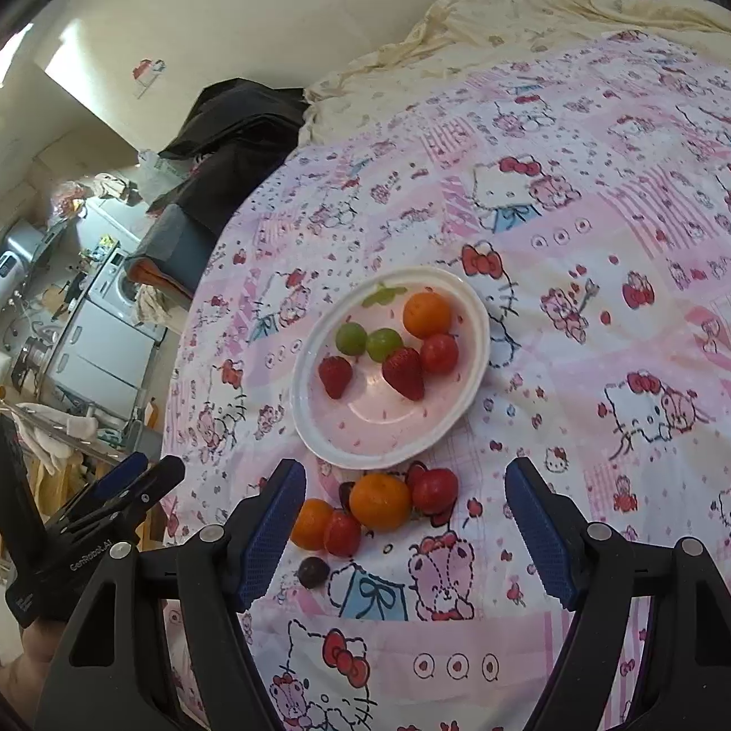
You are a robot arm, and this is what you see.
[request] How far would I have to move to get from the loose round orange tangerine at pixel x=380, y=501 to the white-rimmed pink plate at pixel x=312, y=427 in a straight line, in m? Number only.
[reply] 0.113
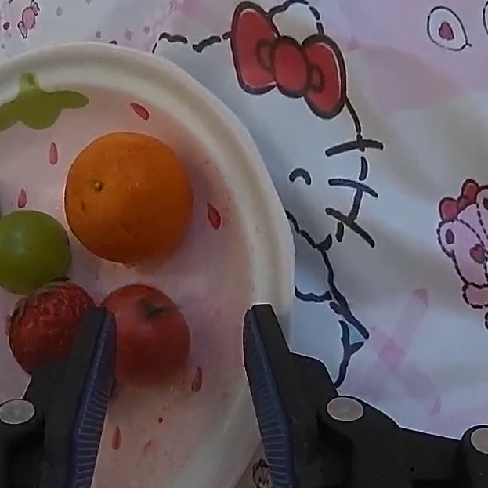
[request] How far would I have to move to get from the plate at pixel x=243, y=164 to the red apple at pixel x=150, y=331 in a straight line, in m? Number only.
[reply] 0.057
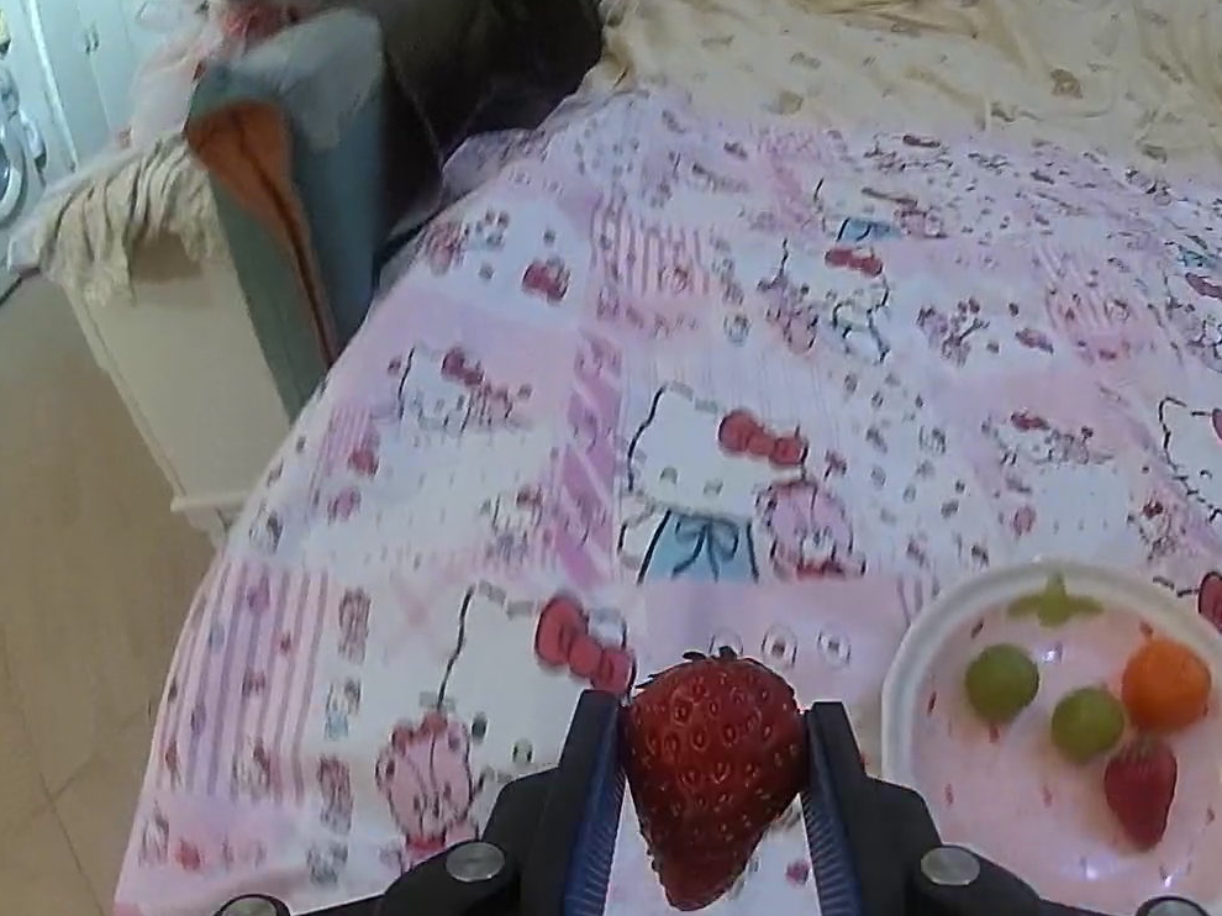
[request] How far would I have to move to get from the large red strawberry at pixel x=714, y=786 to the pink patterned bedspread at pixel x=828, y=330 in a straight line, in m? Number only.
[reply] 0.396
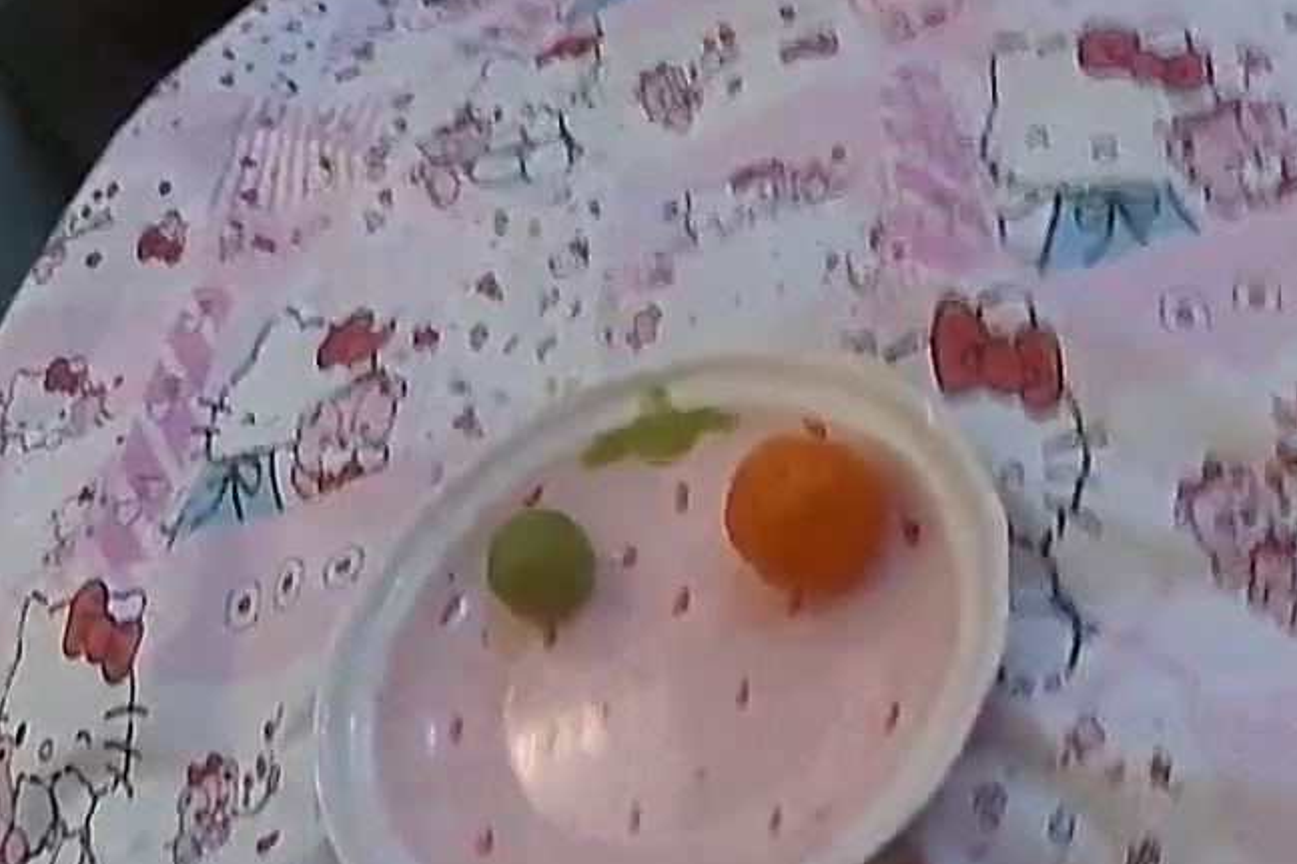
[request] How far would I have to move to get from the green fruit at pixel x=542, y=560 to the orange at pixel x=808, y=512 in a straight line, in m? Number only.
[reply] 0.085
